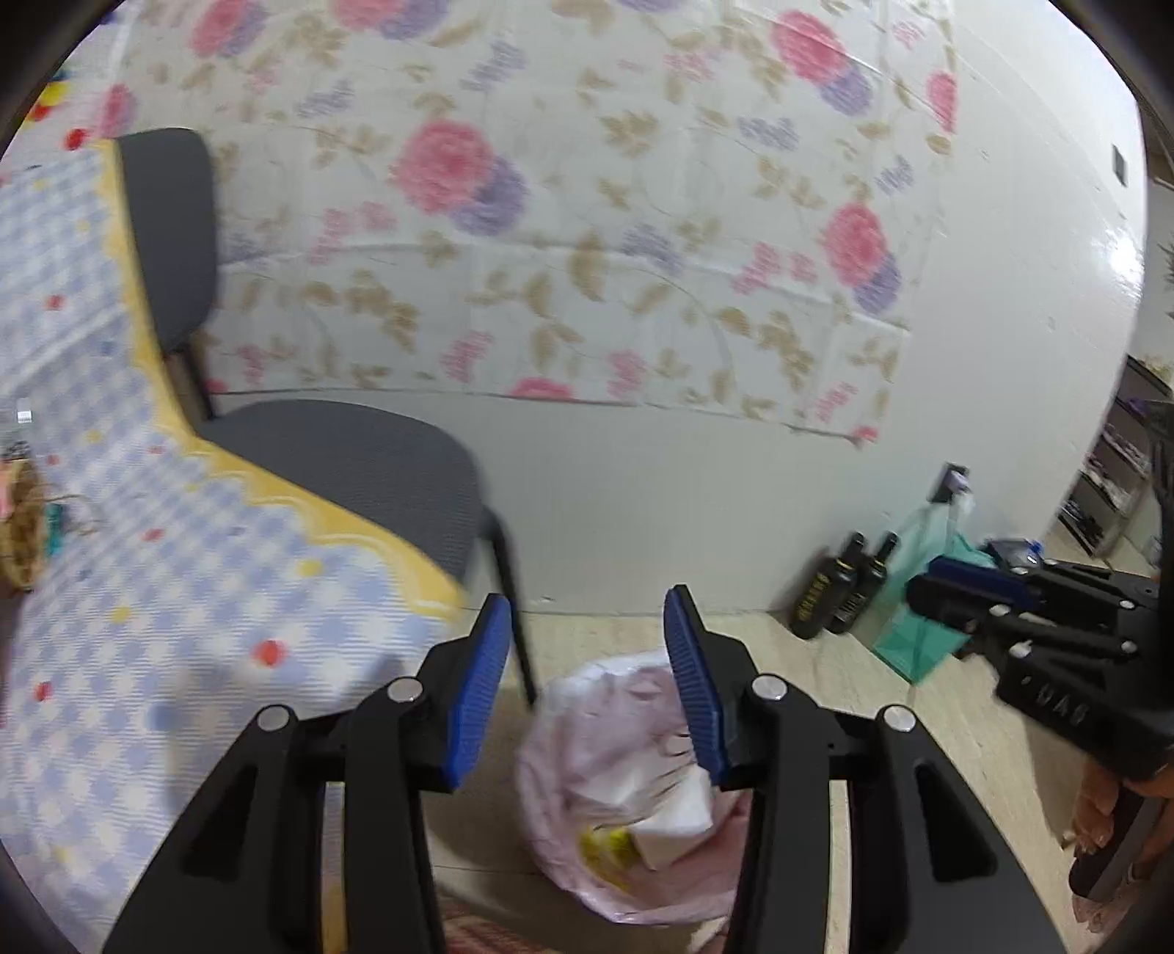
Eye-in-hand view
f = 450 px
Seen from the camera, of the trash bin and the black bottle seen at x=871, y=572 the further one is the black bottle.
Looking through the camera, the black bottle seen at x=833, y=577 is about 28 in away.
